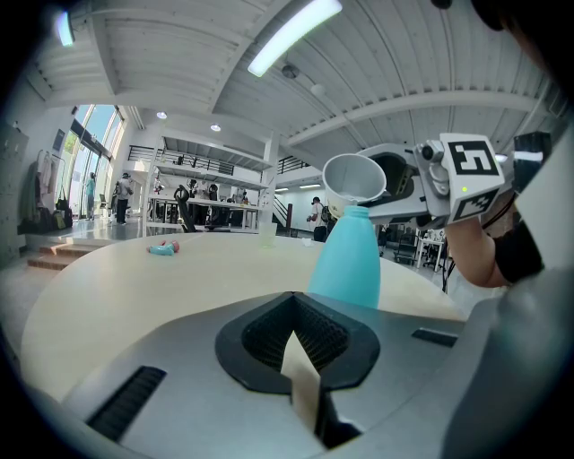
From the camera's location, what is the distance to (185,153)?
1.870 metres

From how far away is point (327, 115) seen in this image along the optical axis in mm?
2071

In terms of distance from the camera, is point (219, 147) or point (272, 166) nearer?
point (219, 147)

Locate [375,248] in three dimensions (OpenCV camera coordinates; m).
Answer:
(0.087, 0.021, 0.123)

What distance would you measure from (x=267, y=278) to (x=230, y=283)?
0.074m

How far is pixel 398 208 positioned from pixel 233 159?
2.674m

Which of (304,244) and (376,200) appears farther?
(304,244)

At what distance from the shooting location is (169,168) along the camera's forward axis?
1430 millimetres

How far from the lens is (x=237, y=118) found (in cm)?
223.6

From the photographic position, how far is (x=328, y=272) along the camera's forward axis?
0.125m

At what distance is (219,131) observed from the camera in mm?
5306

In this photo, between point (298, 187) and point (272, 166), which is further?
point (298, 187)

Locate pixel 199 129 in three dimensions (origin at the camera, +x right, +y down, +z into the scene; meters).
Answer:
(-4.357, -4.800, 4.991)

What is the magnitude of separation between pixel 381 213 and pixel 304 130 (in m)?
3.353

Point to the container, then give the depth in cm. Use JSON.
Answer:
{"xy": [345, 262], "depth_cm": 11.9}

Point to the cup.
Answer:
(353,178)

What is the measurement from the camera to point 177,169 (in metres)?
1.541

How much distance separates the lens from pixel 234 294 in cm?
19.1

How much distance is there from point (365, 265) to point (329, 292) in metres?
0.043
